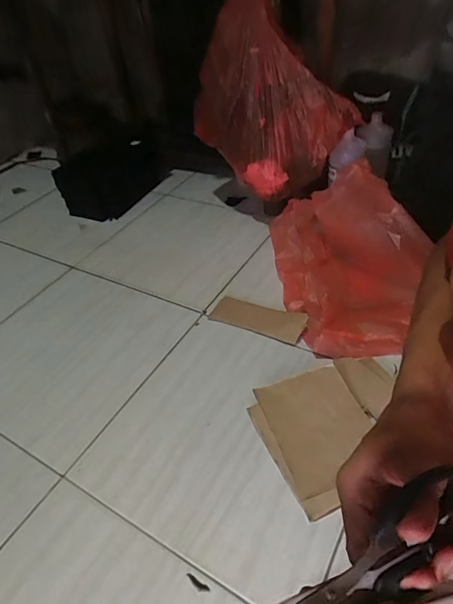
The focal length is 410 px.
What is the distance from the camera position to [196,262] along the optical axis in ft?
3.09

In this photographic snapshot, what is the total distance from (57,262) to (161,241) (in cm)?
28.2

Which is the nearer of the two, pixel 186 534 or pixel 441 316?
pixel 441 316

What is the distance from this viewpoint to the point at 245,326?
0.79m

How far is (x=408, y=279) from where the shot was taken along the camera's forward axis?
74.4 centimetres

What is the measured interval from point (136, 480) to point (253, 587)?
0.710 feet

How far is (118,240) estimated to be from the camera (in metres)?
1.06

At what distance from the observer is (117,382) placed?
0.73 m

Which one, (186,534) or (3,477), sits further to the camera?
(3,477)

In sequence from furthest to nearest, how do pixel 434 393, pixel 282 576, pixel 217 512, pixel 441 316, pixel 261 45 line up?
1. pixel 261 45
2. pixel 217 512
3. pixel 282 576
4. pixel 441 316
5. pixel 434 393

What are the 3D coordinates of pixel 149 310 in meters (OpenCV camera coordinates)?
(-0.161, 0.018, 0.855)

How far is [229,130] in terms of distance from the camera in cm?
81.8

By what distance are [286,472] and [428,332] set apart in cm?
32.8

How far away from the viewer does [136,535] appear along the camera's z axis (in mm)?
545

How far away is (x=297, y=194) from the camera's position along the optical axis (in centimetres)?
91.8

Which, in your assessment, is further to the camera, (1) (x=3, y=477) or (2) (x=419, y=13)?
(2) (x=419, y=13)

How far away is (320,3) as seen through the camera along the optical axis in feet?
2.71

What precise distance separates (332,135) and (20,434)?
2.549 feet

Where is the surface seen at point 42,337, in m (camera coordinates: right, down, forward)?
(-0.377, 0.073, 0.835)

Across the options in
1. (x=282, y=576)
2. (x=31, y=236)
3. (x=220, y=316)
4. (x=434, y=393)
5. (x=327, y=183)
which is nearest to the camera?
(x=434, y=393)

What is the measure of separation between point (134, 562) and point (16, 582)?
0.15 m

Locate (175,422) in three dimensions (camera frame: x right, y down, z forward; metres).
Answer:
(-0.084, 0.198, 0.665)

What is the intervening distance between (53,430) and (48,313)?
0.29 meters
